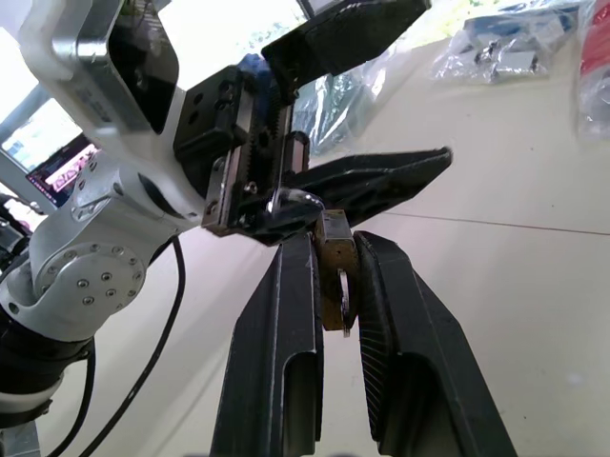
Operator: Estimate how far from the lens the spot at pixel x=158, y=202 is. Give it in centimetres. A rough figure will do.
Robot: About 17 centimetres.
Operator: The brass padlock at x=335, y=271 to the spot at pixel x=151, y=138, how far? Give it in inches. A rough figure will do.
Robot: About 3 inches.
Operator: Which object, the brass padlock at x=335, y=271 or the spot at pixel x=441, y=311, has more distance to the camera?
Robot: The brass padlock at x=335, y=271.
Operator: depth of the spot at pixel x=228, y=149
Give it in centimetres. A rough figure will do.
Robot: About 14 centimetres.
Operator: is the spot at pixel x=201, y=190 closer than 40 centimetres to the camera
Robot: Yes.
